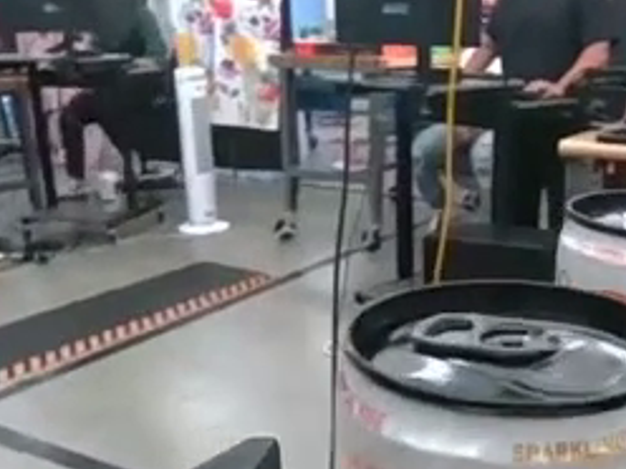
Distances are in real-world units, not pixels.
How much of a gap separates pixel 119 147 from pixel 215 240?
0.79 metres

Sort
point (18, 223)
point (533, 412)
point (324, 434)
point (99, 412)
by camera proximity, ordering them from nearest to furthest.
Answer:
point (533, 412) < point (324, 434) < point (99, 412) < point (18, 223)

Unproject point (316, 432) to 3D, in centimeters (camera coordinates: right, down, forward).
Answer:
(1.4, 59.1, 242.4)

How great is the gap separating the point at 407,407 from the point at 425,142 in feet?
10.32

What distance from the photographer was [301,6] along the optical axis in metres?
5.58

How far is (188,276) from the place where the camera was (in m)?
3.97

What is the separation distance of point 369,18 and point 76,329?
1.62 metres

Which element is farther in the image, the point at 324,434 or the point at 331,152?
the point at 331,152

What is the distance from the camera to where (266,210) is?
510.5 centimetres

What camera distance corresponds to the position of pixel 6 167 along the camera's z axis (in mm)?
5447

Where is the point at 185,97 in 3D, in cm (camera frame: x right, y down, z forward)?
(-66.0, -72.9, 472.0)

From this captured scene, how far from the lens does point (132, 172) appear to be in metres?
4.90

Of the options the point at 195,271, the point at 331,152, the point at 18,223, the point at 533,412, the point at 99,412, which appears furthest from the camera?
the point at 331,152

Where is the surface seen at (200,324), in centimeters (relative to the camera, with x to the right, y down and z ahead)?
(-43.0, 36.2, 334.1)

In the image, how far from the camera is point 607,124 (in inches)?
102.49

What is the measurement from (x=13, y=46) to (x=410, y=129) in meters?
2.30

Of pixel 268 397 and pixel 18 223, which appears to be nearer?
pixel 268 397

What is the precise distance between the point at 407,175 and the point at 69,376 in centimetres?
146.1

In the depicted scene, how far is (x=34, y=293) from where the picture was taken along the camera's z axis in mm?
3804

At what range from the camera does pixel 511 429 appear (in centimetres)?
11.3

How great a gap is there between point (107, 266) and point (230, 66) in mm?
2108

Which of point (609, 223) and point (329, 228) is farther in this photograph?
point (329, 228)

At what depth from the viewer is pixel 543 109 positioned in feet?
9.06
